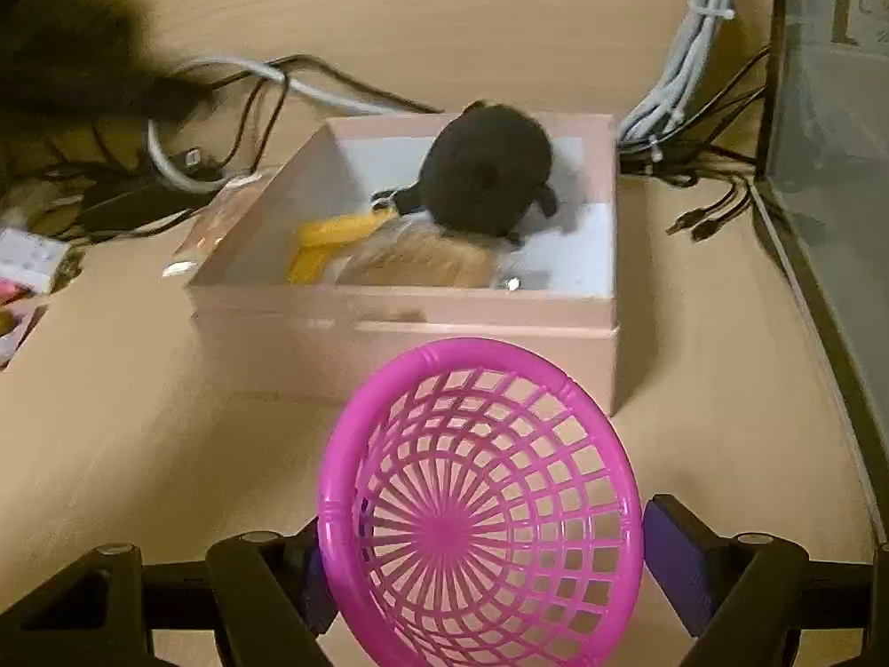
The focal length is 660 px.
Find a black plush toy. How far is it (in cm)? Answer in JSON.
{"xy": [484, 173], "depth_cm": 36.0}
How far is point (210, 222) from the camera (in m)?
0.394
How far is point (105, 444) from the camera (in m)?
0.296
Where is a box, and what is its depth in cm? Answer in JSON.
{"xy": [276, 337], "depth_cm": 28.6}
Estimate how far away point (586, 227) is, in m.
0.410
